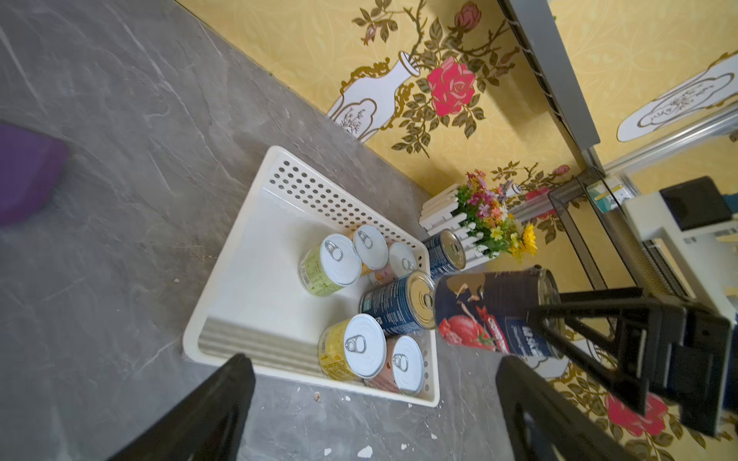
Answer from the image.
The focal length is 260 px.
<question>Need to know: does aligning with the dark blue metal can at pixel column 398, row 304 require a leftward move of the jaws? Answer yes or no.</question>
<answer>No.</answer>
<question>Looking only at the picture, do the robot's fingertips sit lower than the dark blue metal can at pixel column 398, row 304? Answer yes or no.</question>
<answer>Yes.</answer>
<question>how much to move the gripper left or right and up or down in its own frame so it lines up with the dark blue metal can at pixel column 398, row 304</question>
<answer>Right 4.2 centimeters, down 18.4 centimeters.</answer>
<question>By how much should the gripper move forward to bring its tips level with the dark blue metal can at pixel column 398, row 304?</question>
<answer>22.8 centimeters.</answer>
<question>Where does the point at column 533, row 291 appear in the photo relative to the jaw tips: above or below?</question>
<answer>Above.</answer>
